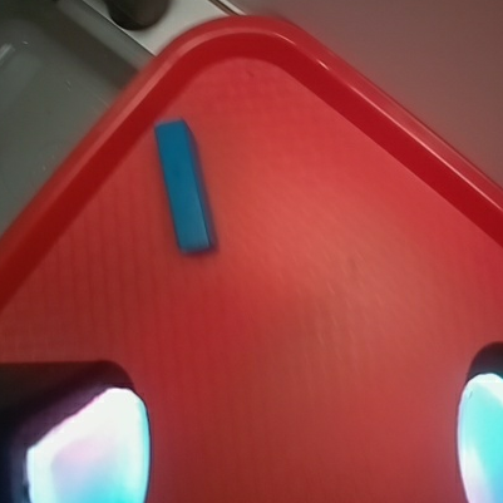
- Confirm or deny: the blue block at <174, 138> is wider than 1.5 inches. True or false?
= False.
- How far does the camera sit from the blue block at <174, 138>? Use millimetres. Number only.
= 232
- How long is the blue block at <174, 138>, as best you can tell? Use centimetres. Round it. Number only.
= 7
